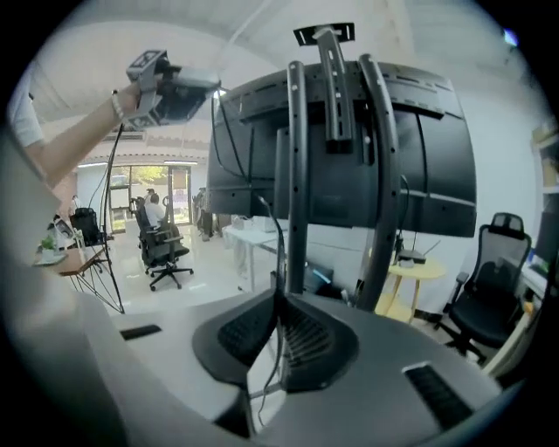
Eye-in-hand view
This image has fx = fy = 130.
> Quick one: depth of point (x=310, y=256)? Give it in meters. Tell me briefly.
Roughly 1.28 m.
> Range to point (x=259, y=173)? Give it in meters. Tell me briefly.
Its depth is about 0.48 m.
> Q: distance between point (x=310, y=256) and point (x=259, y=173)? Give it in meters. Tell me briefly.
Roughly 1.03 m.
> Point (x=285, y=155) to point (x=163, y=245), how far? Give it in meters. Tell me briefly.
They're about 2.10 m apart.
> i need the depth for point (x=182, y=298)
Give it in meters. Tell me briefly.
Approximately 1.24 m.
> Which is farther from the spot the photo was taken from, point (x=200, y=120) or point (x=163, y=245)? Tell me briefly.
Point (x=200, y=120).
